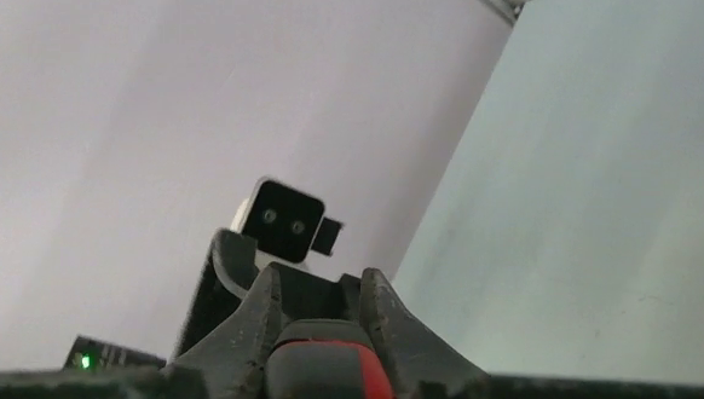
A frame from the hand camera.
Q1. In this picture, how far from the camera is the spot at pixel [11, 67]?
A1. 60.2 cm

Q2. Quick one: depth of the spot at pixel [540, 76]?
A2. 70.1 cm

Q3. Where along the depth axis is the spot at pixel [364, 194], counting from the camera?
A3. 80.4 cm

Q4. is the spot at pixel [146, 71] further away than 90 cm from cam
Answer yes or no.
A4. No

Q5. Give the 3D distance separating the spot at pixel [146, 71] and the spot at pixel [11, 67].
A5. 15.4 cm

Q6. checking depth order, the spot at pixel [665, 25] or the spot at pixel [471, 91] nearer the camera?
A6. The spot at pixel [665, 25]

